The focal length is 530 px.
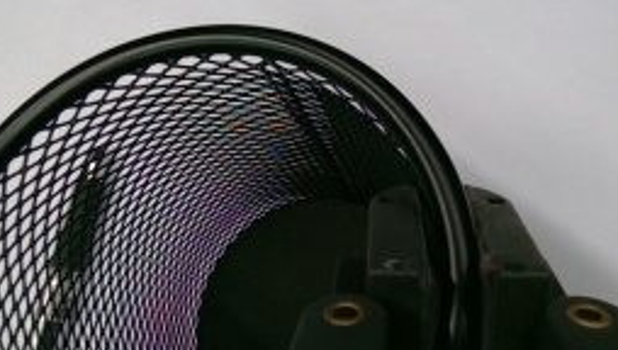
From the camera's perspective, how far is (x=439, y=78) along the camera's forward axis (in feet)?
0.748

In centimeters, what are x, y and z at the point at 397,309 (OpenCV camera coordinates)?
(1.3, 2.0, 7.7)

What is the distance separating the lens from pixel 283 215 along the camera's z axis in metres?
0.208

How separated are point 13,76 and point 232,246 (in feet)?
0.489

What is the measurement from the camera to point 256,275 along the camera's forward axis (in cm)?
20.1

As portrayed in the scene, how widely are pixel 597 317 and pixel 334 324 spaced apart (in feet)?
0.117

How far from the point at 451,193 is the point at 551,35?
173 mm

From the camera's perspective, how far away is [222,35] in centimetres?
12.4

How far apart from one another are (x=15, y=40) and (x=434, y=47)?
0.205 meters

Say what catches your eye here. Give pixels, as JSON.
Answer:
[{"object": "mesh cup", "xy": [171, 263]}]

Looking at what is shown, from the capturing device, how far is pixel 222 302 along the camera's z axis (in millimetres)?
200

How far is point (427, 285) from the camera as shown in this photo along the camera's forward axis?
77 millimetres

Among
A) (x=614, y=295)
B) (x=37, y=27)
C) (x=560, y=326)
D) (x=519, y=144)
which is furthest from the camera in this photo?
(x=37, y=27)

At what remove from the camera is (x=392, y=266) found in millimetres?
79

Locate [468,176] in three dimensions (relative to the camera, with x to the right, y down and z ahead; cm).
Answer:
(6.5, 0.0, 20.8)

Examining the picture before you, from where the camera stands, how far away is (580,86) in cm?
21.3

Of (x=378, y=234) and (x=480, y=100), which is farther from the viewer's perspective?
(x=480, y=100)

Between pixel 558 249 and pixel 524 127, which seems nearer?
pixel 558 249
